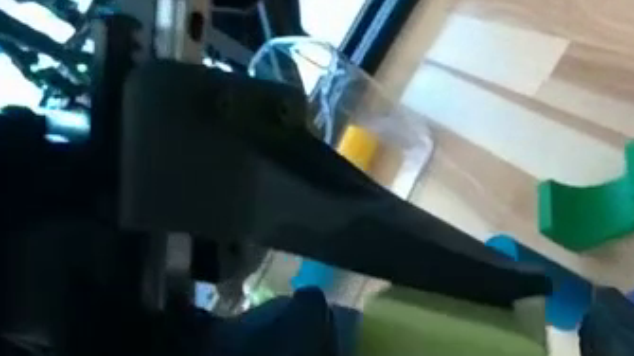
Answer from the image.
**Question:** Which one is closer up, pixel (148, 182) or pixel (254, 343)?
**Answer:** Pixel (254, 343), by the look of it.

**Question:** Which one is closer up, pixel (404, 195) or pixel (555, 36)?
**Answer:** Pixel (555, 36), by the look of it.

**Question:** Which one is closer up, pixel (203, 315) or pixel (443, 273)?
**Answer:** Pixel (443, 273), by the look of it.

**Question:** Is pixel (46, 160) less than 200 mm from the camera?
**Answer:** Yes.

